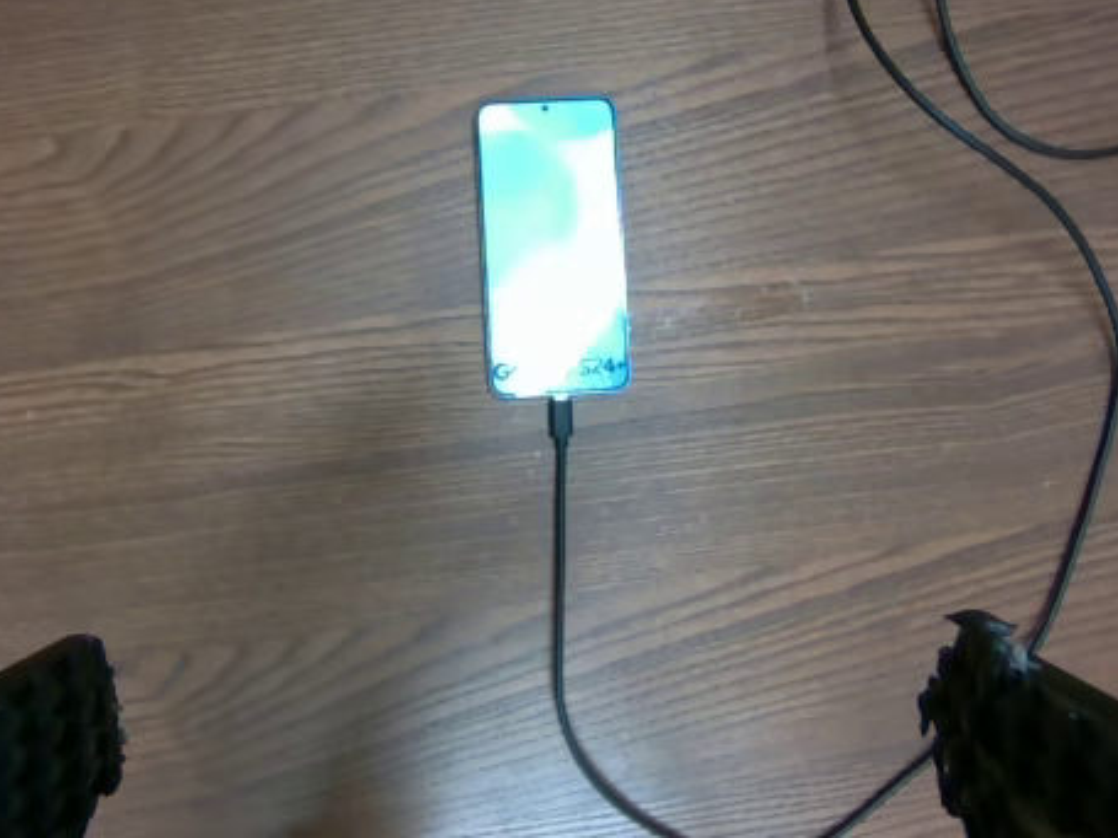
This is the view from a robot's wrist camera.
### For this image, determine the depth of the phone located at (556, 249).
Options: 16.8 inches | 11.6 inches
16.8 inches

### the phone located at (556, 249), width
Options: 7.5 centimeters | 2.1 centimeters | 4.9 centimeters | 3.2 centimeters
7.5 centimeters

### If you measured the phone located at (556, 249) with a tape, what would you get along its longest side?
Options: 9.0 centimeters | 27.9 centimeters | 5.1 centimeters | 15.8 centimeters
15.8 centimeters

